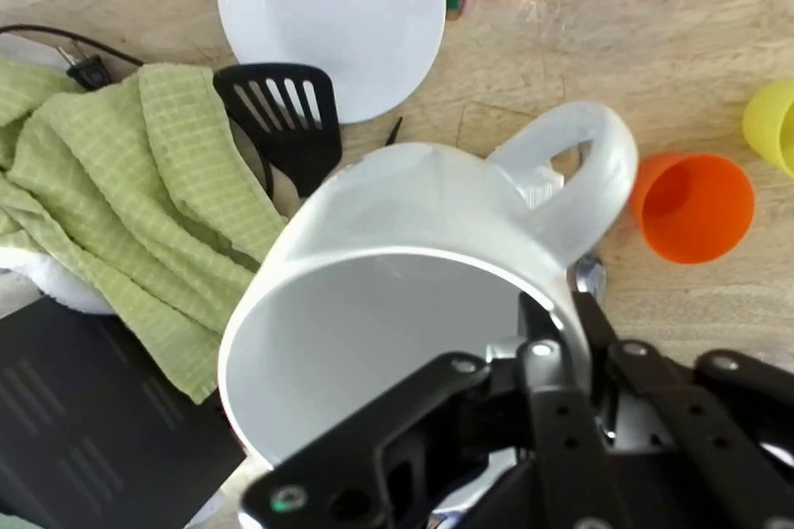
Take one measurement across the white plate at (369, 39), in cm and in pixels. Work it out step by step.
True span: about 15.2 cm
Edge pixels: (239, 61), (432, 61)
Apparent span = 432 - 239 = 193 px
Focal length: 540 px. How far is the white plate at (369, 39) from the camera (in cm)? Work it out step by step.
Distance = focal length * true span / apparent span = 540 * 15.2 / 193 = 42.5 cm
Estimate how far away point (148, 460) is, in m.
0.436
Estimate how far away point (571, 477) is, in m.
0.079
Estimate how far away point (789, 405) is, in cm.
10.6
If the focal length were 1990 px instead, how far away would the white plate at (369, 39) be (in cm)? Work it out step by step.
Distance = focal length * true span / apparent span = 1990 * 15.2 / 193 = 156.7 cm
